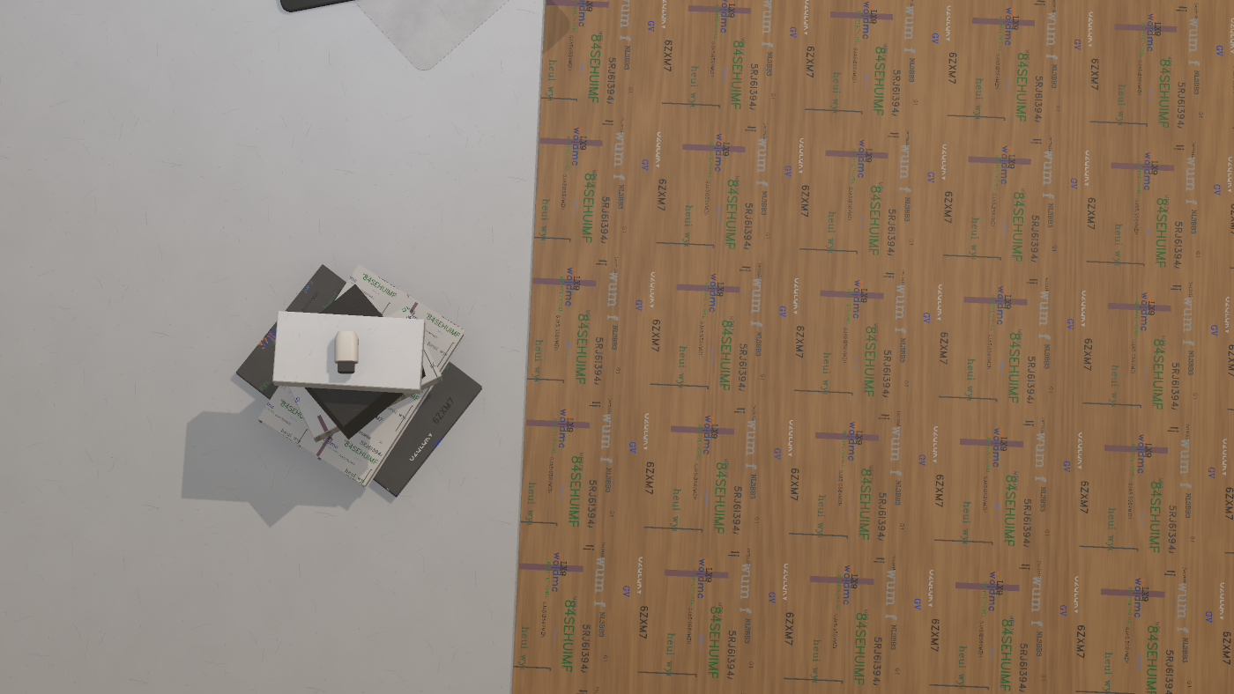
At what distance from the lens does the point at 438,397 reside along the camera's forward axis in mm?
4151

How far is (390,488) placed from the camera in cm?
413.5

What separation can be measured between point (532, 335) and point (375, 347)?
972mm

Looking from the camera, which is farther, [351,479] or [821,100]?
[821,100]

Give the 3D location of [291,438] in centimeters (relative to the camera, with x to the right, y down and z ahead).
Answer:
(-32.9, 9.2, 411.7)

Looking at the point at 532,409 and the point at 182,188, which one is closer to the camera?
the point at 182,188

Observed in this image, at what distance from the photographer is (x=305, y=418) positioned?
409.0cm

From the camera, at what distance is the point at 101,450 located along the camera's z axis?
163.57 inches

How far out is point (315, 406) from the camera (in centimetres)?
409.2

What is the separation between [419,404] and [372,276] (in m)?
0.139

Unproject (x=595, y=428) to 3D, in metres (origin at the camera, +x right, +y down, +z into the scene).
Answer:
(-0.026, 0.099, 4.934)

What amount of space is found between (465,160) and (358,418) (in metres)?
0.336

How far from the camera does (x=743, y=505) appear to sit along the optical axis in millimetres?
4919

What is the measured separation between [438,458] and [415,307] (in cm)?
15.6

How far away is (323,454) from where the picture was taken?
4115 mm

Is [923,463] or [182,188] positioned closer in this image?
[182,188]

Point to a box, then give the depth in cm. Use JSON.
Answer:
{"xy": [378, 352], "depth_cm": 399.0}

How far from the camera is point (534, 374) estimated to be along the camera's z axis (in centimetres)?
494.5
